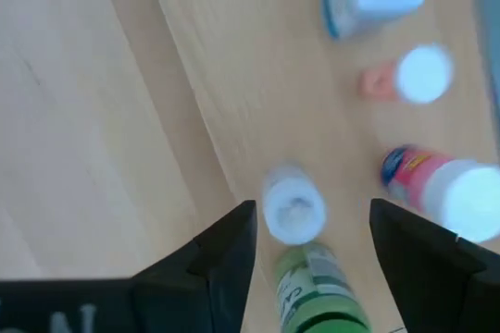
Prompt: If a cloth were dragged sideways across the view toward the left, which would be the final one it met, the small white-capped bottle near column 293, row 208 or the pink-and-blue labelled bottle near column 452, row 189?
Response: The small white-capped bottle.

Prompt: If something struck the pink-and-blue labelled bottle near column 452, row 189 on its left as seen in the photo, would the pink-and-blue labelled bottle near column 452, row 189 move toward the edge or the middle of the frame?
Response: The edge.

